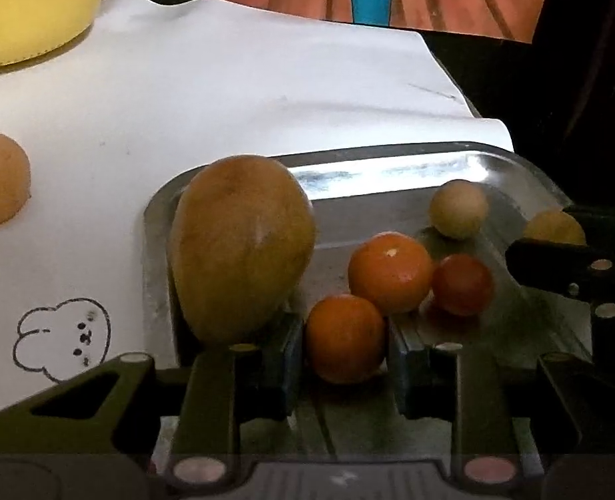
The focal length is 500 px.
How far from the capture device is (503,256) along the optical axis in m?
0.216

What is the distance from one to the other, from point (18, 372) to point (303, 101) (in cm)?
24.4

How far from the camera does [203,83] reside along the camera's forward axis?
333 mm

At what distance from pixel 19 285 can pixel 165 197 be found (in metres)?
0.079

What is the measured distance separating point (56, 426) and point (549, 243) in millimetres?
161

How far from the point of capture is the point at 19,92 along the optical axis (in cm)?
30.7

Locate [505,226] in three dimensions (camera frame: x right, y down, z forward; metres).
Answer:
(0.098, -0.011, 0.231)

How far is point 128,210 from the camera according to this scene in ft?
0.745

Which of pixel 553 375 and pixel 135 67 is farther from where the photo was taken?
pixel 135 67

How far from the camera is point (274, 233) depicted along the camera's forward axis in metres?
0.159

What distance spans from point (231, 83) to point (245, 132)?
7.2 cm

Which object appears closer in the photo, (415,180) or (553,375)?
(553,375)

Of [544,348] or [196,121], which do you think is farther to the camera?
[196,121]

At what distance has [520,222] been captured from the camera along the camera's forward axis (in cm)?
23.4

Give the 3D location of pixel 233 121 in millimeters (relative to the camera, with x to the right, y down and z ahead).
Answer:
(-46, -78, 297)

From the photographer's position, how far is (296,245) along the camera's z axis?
0.165 metres

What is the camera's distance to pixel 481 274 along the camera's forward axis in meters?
0.182

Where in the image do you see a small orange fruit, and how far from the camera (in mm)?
(344,336), 143 mm
